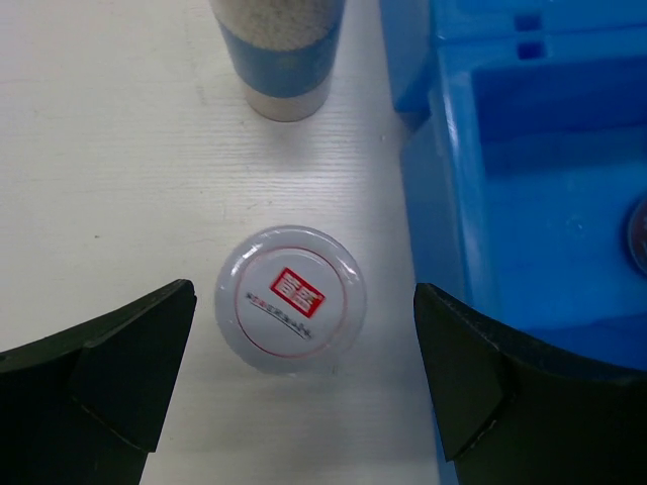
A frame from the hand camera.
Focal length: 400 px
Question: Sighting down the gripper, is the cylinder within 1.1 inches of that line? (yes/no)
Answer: no

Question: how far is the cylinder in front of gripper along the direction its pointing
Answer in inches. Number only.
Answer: 3.2

